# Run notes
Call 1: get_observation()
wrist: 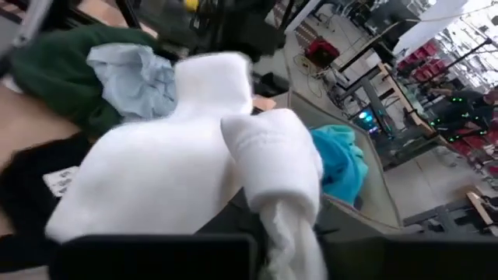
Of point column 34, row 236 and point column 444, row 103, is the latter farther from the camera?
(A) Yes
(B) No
A
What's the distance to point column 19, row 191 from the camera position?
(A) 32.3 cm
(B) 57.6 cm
A
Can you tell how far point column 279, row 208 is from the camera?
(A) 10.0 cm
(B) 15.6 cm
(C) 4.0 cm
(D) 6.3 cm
D
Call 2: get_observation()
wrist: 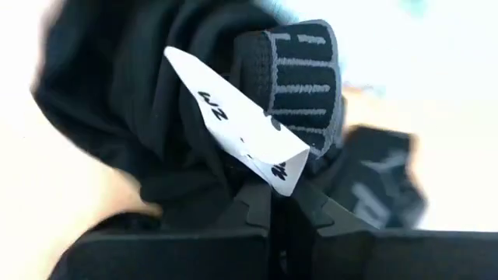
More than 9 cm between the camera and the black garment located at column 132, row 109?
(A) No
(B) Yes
B
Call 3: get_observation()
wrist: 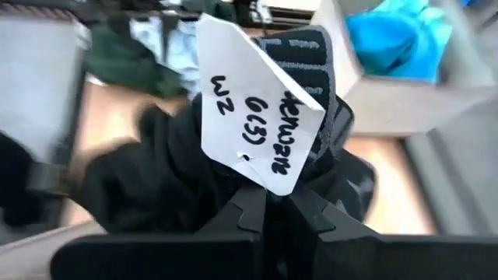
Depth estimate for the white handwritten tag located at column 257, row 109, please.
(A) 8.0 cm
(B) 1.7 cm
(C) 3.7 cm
A
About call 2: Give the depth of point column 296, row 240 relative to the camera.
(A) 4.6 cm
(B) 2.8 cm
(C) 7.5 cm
C
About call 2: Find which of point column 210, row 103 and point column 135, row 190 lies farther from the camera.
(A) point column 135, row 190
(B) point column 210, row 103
A
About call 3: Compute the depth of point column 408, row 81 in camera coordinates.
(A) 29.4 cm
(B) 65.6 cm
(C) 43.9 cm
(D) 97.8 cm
C
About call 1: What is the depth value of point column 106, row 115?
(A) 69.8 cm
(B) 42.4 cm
B
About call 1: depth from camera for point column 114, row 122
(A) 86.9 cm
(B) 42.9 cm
B
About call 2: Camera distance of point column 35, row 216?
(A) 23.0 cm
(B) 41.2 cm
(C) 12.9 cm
C
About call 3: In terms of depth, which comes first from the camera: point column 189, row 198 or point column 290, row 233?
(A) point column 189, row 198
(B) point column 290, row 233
B
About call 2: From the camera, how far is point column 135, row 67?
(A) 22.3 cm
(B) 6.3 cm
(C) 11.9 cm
C
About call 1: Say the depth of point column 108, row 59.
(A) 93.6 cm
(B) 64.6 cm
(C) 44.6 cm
C
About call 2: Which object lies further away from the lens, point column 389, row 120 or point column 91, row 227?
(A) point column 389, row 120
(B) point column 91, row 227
A
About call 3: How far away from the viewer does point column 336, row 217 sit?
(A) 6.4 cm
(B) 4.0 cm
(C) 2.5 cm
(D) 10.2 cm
A
